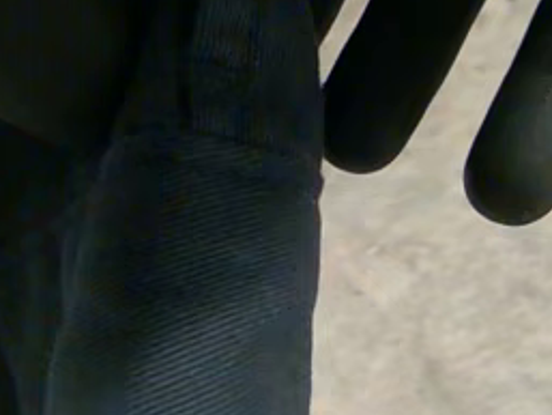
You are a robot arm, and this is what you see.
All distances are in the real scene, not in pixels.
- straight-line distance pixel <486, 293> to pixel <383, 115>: 58.2 centimeters.
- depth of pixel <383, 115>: 13.6 centimeters.
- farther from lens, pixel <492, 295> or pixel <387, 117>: Pixel <492, 295>.
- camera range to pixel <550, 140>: 12.3 centimeters.
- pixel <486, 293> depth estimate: 69.1 centimeters.
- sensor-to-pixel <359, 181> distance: 72.2 centimeters.
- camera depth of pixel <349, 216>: 72.6 centimeters.
